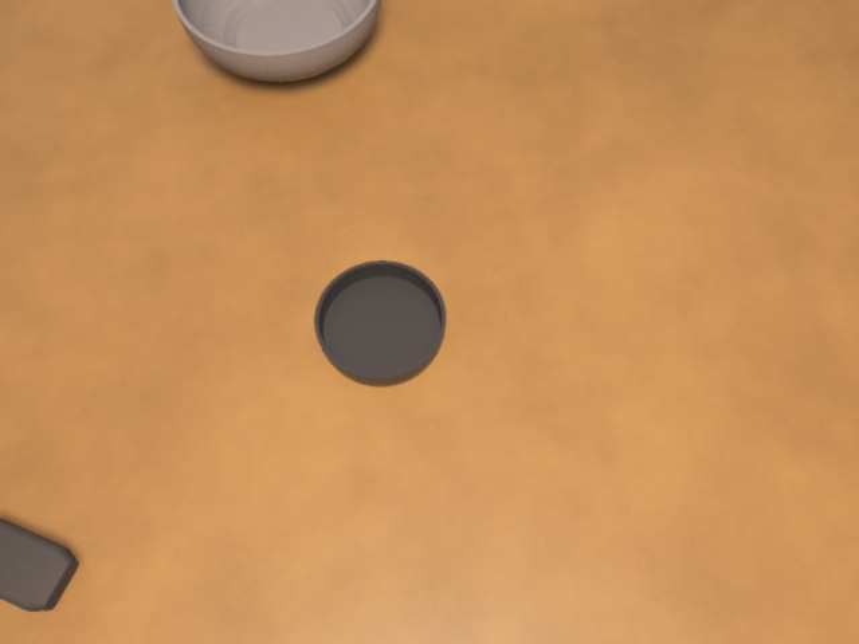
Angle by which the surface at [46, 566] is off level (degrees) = 5
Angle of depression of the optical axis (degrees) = 63
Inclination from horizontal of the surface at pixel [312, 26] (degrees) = 0
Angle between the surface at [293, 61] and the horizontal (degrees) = 87
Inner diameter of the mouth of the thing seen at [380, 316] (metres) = 0.051
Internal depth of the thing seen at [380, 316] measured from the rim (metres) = 0.010
